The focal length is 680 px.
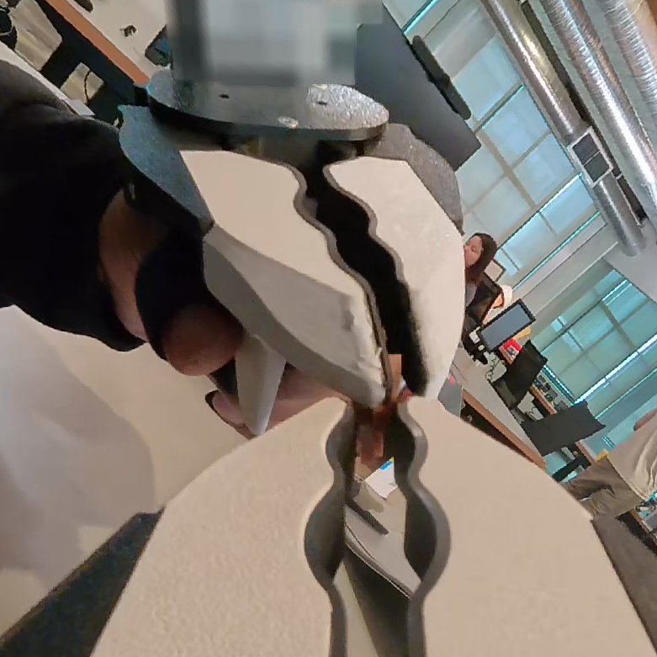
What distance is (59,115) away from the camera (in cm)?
29.3

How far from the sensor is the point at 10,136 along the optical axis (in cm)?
28.4

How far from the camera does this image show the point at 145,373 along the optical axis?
15.90 inches

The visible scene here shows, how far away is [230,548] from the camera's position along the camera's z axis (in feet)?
0.282

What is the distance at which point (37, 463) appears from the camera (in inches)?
10.78
